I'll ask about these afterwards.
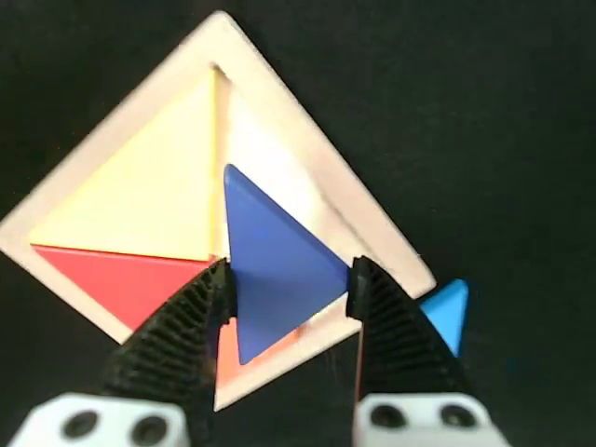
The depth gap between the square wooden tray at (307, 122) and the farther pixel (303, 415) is 66 mm.
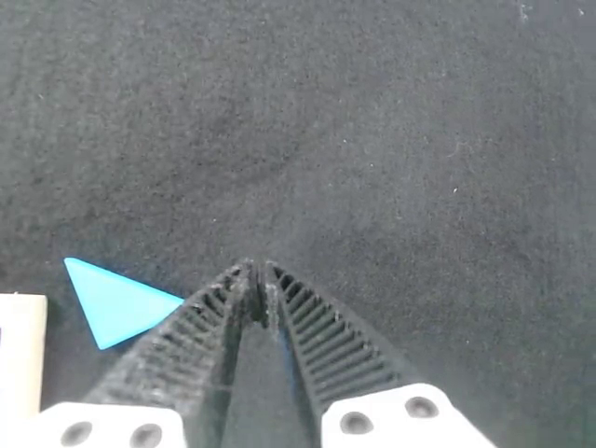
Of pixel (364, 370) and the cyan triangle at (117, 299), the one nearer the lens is pixel (364, 370).
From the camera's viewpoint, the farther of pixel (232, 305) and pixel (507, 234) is pixel (507, 234).
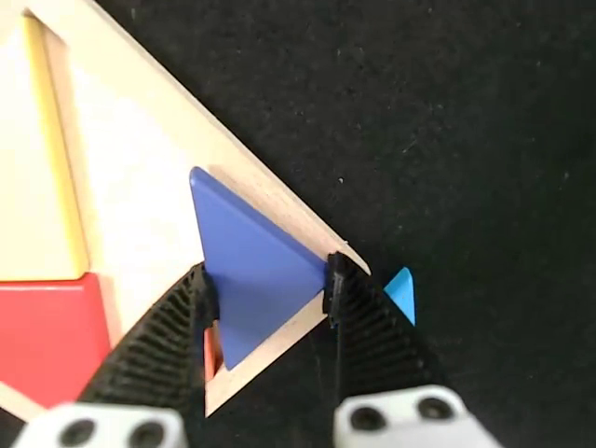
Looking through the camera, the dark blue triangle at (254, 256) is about 122 mm away.
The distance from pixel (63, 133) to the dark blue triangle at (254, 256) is 64 mm.
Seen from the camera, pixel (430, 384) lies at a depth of 84 mm.
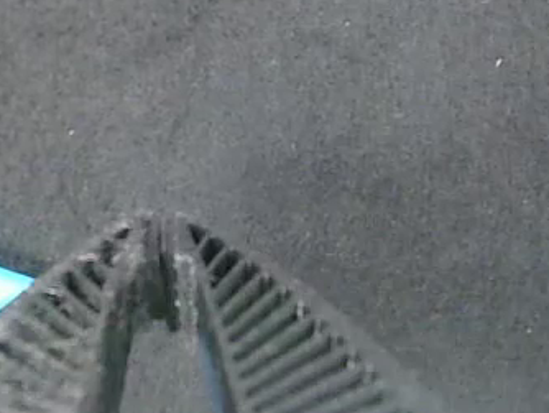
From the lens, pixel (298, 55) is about 162 mm away.
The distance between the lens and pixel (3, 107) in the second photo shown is 161 mm.
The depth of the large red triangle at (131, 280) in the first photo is 173 mm.
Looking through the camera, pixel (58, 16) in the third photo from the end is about 167 mm away.
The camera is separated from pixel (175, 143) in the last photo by 158 mm.
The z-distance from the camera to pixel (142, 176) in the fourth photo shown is 158 mm.
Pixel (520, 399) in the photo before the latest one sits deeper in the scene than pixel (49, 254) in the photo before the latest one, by 31 mm.
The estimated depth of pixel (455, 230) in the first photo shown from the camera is 161 mm.
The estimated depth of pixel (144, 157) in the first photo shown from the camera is 149 mm.
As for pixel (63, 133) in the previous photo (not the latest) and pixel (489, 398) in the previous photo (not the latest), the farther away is pixel (489, 398) in the previous photo (not the latest).
